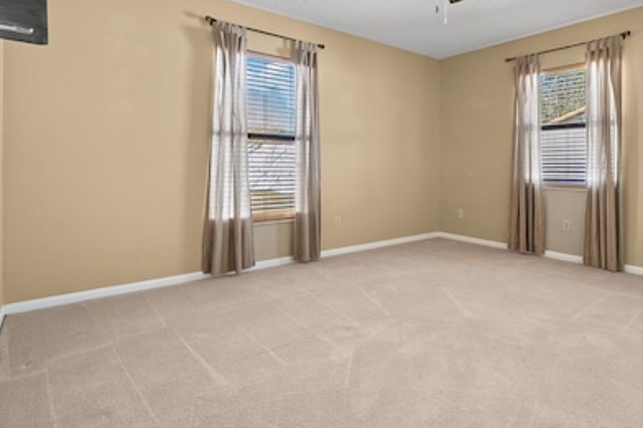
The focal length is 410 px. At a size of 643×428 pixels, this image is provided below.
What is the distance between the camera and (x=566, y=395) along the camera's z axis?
191 cm

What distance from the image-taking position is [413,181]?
5.78m

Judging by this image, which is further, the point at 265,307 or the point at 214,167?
the point at 214,167

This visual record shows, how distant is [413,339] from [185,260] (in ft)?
7.81

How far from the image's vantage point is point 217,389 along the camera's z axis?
2.19 metres

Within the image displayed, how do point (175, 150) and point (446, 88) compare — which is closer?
point (175, 150)

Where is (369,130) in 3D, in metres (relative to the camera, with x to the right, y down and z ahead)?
(0.65, -1.12, 5.25)

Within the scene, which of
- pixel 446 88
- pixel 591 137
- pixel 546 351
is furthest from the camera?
pixel 446 88

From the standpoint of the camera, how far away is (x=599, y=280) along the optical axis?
3.60 m

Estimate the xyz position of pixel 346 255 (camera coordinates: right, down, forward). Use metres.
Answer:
(0.34, 0.48, 5.05)

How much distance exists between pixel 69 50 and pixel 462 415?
371 cm

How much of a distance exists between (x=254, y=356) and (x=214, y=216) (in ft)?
6.07

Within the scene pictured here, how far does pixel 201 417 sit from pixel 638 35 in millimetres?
4818

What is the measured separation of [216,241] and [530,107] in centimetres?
382

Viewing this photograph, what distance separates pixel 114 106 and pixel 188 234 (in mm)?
1286

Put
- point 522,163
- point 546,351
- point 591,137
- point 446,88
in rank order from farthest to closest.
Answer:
point 446,88
point 522,163
point 591,137
point 546,351

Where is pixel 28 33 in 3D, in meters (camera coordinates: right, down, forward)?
(-1.31, -0.83, 1.95)

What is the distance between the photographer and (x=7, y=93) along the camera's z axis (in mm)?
3213

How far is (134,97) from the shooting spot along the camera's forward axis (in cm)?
366

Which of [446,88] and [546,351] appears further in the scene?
[446,88]

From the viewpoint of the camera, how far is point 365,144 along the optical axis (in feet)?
17.2

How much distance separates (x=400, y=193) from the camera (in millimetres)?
5667

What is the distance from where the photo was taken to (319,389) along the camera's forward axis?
2117 millimetres
